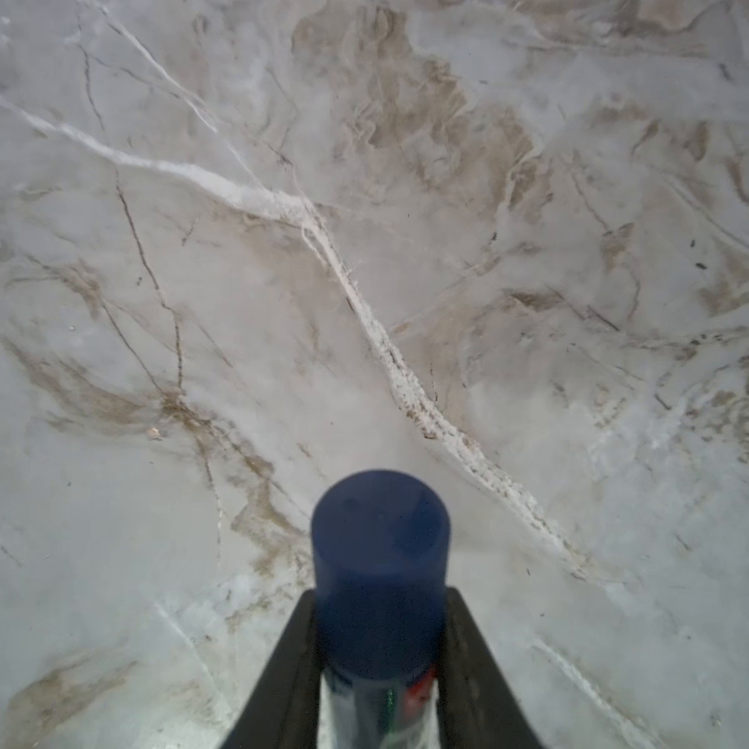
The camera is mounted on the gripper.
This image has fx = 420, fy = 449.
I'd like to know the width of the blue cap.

2.2 cm

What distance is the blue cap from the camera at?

7.3 cm

